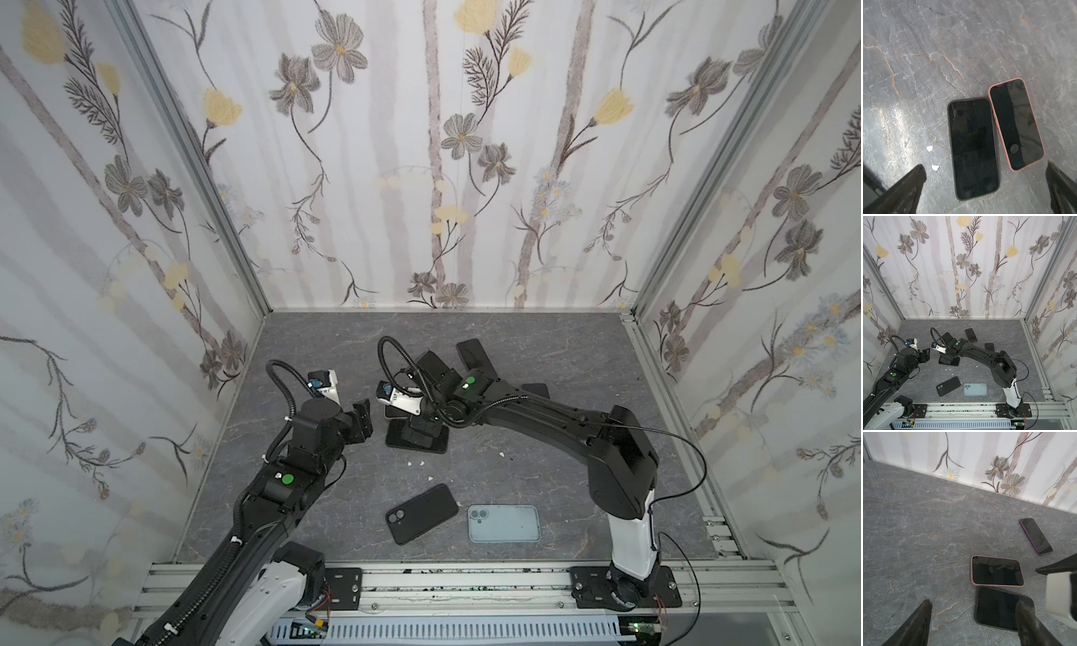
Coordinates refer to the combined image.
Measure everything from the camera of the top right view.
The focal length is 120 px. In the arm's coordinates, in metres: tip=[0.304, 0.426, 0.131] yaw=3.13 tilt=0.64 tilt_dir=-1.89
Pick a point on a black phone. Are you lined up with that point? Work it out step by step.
Black phone: pixel (973, 148)
Going straight down, the gripper lands at: (968, 144)
Gap right in the image ≈ 0.008 m
Gap up in the image ≈ -0.006 m
Image right, in the arm's axes = (cos(yaw), sin(yaw)) = (cos(3.13), sin(3.13)) = (-1.000, 0.012)
Image up, in the arm's axes = (-sin(yaw), cos(yaw)) = (-0.012, -1.000)
Move = gap right · image right + gap up · image up = 0.008 · (-1.000, 0.012) + (-0.006) · (-0.012, -1.000) = (-0.008, 0.006) m
Target = tip + move = (0.304, 0.426) + (-0.008, 0.006) = (0.296, 0.432) m
Distance to move = √((-0.008)² + 0.006²) = 0.010 m
Lined up (within 0.02 m)? 0.010 < 0.02, so yes
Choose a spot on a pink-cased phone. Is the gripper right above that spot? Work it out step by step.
Pink-cased phone: pixel (1016, 124)
Going straight down, the gripper lands at: (968, 144)
Gap right in the image ≈ 0.085 m
Gap up in the image ≈ 0.031 m
Image right, in the arm's axes = (cos(yaw), sin(yaw)) = (cos(3.13), sin(3.13)) = (-1.000, 0.012)
Image up, in the arm's axes = (-sin(yaw), cos(yaw)) = (-0.012, -1.000)
Move = gap right · image right + gap up · image up = 0.085 · (-1.000, 0.012) + 0.031 · (-0.012, -1.000) = (-0.085, -0.030) m
Target = tip + move = (0.304, 0.426) + (-0.085, -0.030) = (0.219, 0.396) m
Distance to move = √((-0.085)² + (-0.030)²) = 0.090 m
Lined up (within 0.02 m)? 0.090 ≥ 0.02, so no
